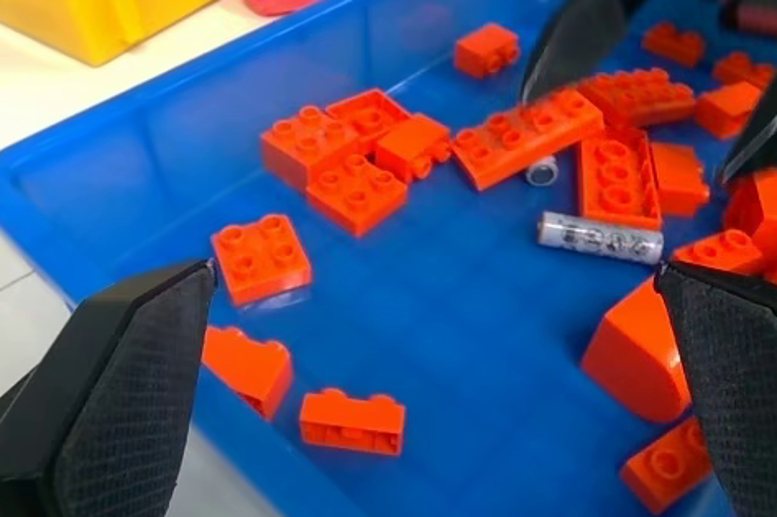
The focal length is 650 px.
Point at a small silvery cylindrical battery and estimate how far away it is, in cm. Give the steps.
Position in the image: (562, 230)
Endpoints: (537, 227), (660, 249)
Apparent size = √((660 - 537)² + (249 - 227)²) = 125 px
Actual size ≈ 4.6 cm
Depth = focal length × actual size / apparent size = 650 × 4.6 / 125 = 23.9 cm
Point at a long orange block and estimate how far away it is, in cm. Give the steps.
Position in the image: (514, 138)
Endpoints: (462, 165), (586, 102)
Apparent size = √((586 - 462)² + (165 - 102)²) = 139 px
Actual size ≈ 6.1 cm
Depth = focal length × actual size / apparent size = 650 × 6.1 / 139 = 28.5 cm
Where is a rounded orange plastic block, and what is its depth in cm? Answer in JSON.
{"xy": [263, 261], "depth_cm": 23.8}
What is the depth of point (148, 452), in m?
0.07
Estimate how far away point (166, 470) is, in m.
0.08
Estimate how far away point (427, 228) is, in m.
0.26
